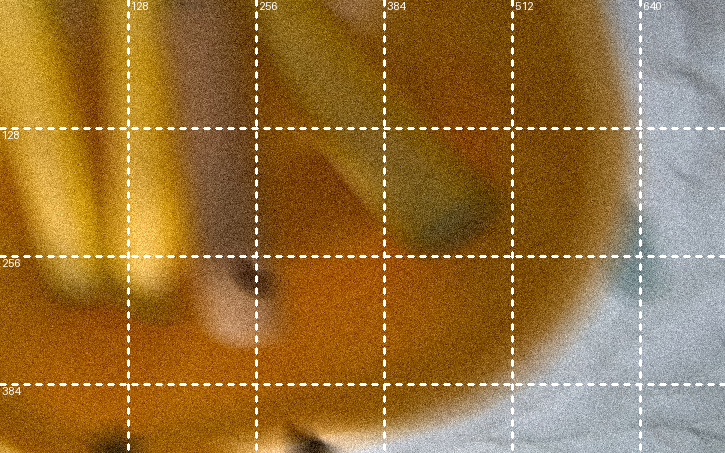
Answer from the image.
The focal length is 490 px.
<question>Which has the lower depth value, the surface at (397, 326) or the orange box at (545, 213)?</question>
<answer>The orange box at (545, 213)</answer>
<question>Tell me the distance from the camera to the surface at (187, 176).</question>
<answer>11.2 centimeters</answer>
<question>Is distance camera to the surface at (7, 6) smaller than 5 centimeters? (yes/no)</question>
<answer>No</answer>
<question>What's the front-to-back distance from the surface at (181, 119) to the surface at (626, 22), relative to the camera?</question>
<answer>4.6 centimeters</answer>
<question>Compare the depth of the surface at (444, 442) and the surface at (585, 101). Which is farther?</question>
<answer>The surface at (444, 442)</answer>
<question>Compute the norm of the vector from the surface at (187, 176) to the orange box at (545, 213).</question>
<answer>7.6 centimeters</answer>
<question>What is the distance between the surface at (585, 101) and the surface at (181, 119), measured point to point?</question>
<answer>8.0 centimeters</answer>
